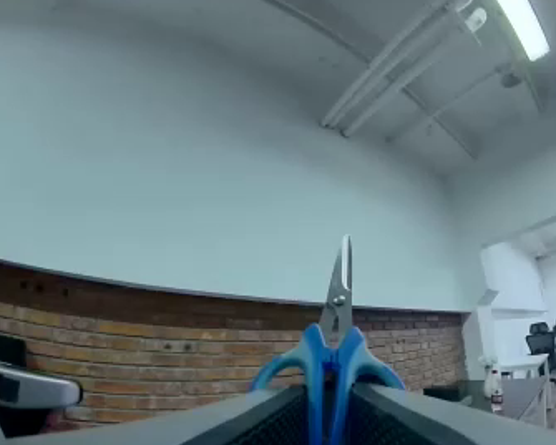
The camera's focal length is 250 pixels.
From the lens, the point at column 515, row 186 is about 1.91 m away.
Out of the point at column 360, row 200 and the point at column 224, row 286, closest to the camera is the point at column 224, row 286.
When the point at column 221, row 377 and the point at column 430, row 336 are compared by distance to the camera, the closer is the point at column 221, row 377.
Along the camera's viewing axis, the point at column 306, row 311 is 1.31 m out.
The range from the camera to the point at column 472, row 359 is 1.77 m.
